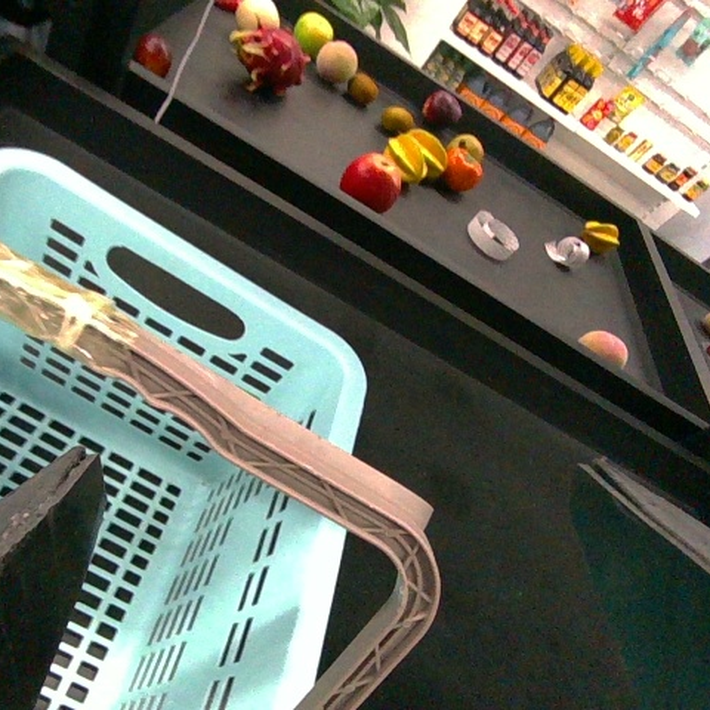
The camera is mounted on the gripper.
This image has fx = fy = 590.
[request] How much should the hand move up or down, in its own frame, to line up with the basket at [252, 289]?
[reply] down by 93 millimeters
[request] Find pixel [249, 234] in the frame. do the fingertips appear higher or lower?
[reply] lower
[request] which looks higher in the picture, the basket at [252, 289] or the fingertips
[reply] the basket at [252, 289]
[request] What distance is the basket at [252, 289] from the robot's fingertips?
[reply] ~315 millimeters
